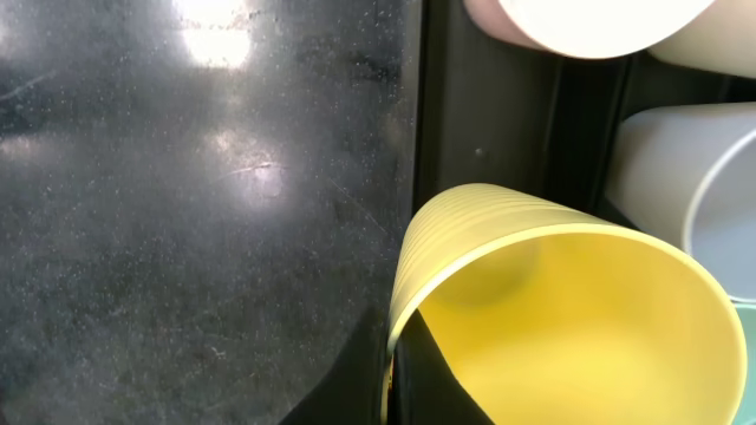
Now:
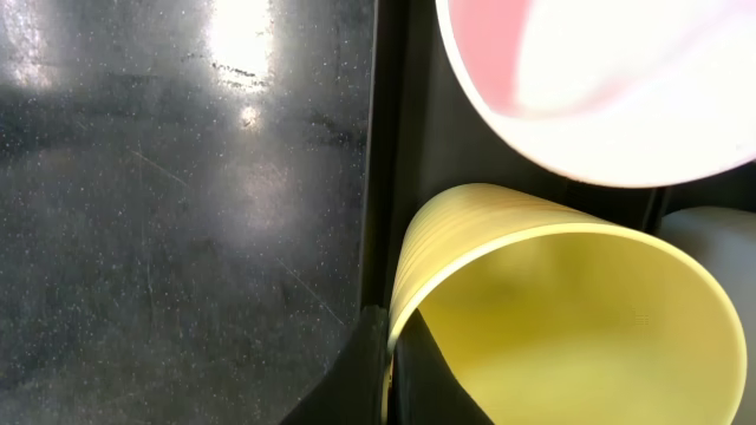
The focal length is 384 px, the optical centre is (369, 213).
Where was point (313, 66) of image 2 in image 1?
[355, 15]
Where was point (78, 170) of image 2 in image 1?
[160, 115]
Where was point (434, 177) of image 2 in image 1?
[454, 101]
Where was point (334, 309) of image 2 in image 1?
[377, 219]
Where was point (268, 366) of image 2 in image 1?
[324, 273]
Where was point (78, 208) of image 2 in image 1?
[160, 148]
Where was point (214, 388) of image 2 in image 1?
[278, 297]
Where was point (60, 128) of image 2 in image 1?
[145, 79]
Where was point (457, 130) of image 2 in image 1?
[471, 61]
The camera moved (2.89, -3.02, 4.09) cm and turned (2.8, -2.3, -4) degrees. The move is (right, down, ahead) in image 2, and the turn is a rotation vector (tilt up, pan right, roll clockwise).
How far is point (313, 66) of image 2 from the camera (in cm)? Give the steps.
In image 1: (355, 15)
Lens distortion: small
Without the rotation = (355, 15) rotated by (-2.8, 2.3, 4) degrees = (383, 38)
Disparity in x = 383 - 313 = 70 px
Pixels from centre = 383 - 369 = 14 px
Depth = (focal length * move right - pixels from centre * move ahead) / disparity = (384 * 2.89 - 14 * 4.09) / 70 = (1109.76 - 57.26) / 70 = 1052.5 / 70 = 15.0 cm
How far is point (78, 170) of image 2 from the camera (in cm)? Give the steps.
In image 1: (160, 115)
Lens distortion: small
Without the rotation = (160, 115) rotated by (-2.8, 2.3, 4) degrees = (188, 123)
Disparity in x = 188 - 78 = 110 px
Pixels from centre = 188 - 369 = -181 px
Depth = (focal length * move right - pixels from centre * move ahead) / disparity = (384 * 2.89 - (-181) * 4.09) / 110 = (1109.76 - (-740.29)) / 110 = 1850.05 / 110 = 16.8 cm
